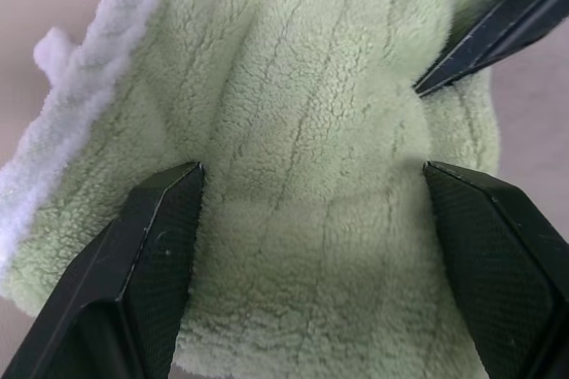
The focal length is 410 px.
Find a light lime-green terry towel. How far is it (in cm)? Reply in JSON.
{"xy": [264, 63], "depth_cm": 10.0}
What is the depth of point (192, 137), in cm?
9.7
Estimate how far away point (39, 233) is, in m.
0.080
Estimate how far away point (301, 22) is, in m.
0.103
